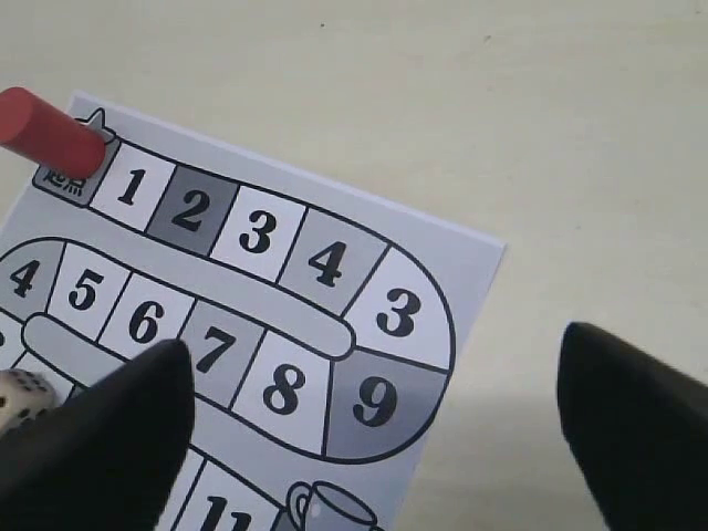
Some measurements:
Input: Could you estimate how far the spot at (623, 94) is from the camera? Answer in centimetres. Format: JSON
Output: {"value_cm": 25.5}
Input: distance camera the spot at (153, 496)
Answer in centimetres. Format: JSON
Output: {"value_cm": 8.5}
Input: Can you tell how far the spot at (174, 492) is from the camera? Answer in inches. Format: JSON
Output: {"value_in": 3.7}
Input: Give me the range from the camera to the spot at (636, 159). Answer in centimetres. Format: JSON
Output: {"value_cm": 24.5}
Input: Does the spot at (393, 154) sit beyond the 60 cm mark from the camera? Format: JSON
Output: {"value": false}
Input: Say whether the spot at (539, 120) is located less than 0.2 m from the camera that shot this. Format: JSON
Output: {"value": false}
